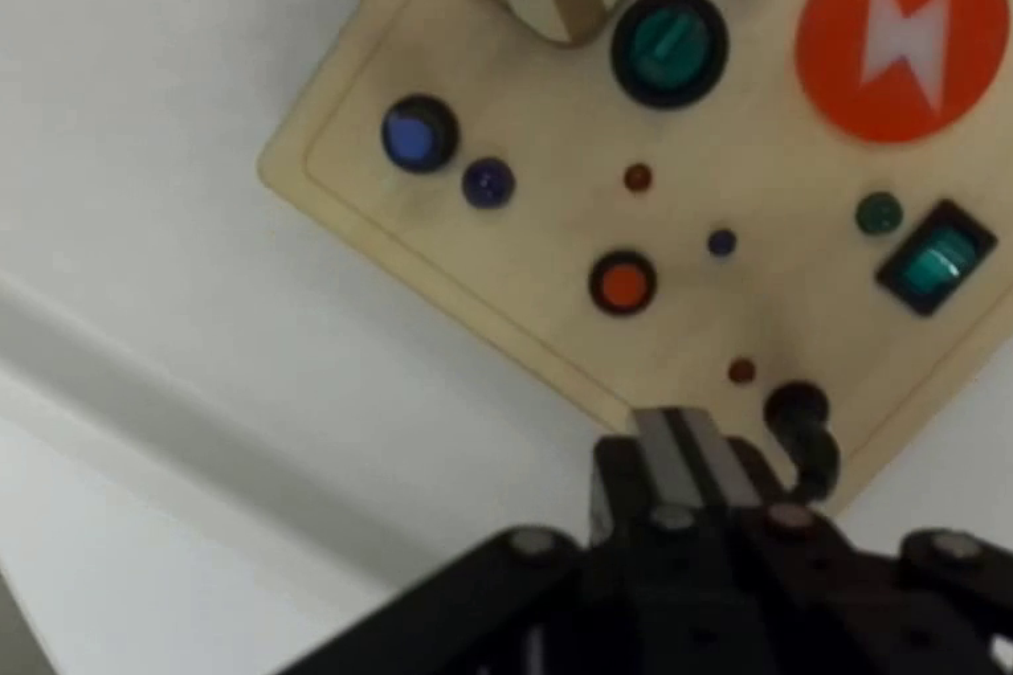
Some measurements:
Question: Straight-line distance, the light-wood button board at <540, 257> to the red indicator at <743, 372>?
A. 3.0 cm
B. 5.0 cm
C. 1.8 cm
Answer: B

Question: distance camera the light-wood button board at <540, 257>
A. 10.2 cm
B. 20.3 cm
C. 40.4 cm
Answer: B

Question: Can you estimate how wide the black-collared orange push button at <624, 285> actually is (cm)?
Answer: 1.4 cm

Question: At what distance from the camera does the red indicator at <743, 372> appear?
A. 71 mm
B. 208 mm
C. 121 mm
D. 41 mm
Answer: B

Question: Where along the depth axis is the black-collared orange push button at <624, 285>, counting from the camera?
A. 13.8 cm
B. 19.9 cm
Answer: B

